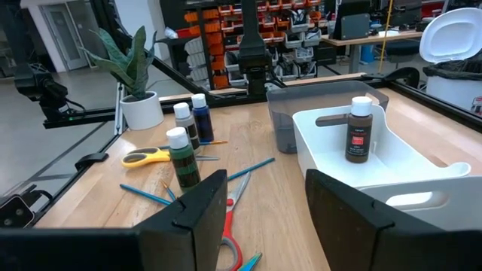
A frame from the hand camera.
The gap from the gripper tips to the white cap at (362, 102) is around 29 cm.
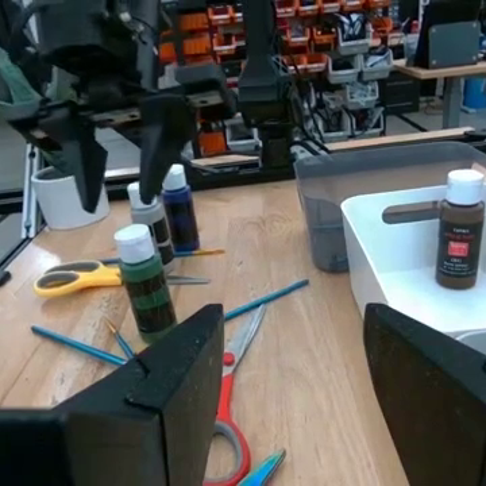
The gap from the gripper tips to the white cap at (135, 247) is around 24 cm.
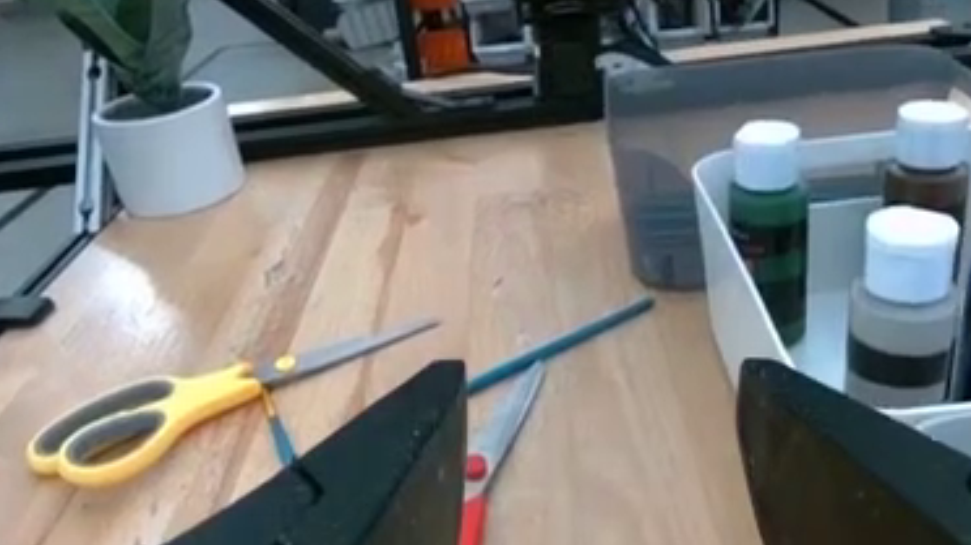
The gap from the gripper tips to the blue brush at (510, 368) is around 29 cm.
